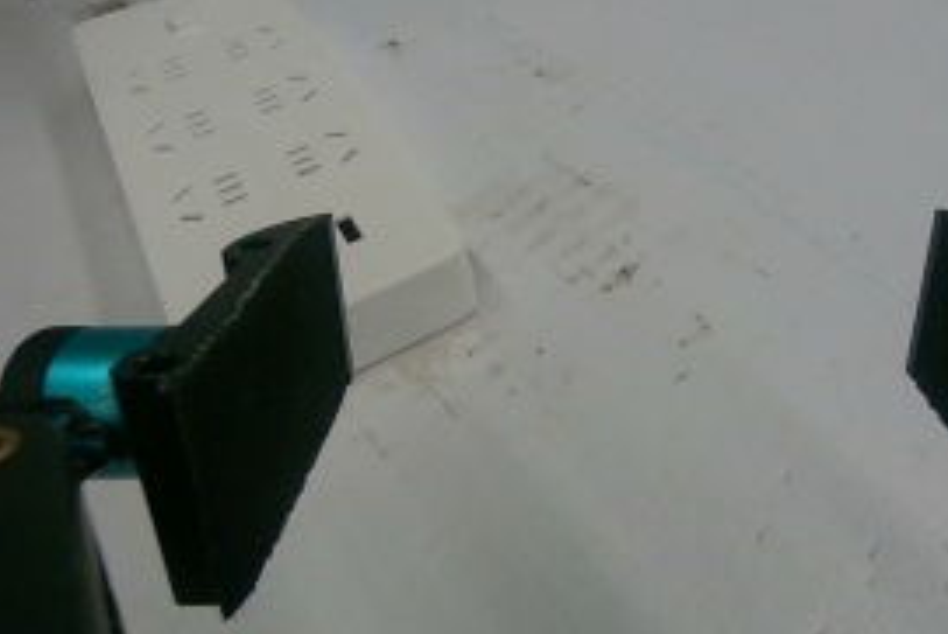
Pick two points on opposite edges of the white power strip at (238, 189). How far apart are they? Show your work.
Real span ≈ 8.8 cm
Edge pixels: (136, 224), (398, 136)
Apparent span = √((398 − 136)² + (224 − 136)²) = 276 px
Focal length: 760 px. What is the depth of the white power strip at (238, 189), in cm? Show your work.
Depth = focal length × real span / apparent span = 760 × 8.8 / 276 = 24.2 cm
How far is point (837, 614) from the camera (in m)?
0.18
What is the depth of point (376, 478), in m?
0.21
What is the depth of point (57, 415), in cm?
7.6
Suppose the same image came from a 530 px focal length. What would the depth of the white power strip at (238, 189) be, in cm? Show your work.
Depth = focal length × real span / apparent span = 530 × 8.8 / 276 = 16.9 cm
